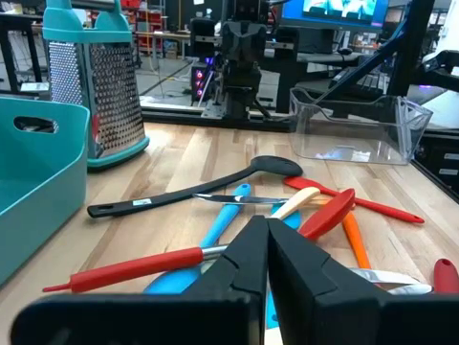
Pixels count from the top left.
For the black ladle to stay on its side of the gripper but get farther away, must it move left or right in the camera's view? Right
Relative to the black ladle, which way, right or left in the camera view, is the gripper's sideways misalignment? Left
